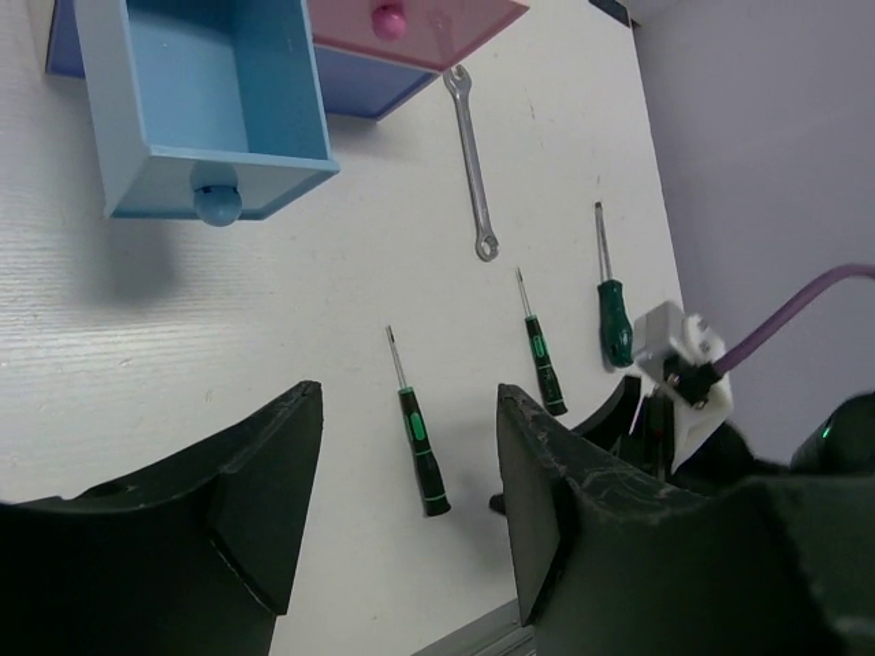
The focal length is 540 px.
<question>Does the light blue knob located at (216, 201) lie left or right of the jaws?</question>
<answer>left</answer>
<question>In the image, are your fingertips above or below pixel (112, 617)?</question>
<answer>above</answer>
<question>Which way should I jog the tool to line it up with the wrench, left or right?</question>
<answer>right</answer>
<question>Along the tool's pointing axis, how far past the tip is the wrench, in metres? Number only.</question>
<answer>0.386</answer>
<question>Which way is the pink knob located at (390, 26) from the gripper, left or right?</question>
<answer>left</answer>
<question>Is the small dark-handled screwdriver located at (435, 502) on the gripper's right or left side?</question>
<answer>right</answer>
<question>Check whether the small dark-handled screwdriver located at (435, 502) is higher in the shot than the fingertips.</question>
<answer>no</answer>
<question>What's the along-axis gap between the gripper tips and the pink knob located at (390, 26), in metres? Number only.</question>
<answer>0.233</answer>
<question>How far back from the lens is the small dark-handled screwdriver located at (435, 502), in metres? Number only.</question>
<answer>0.406</answer>
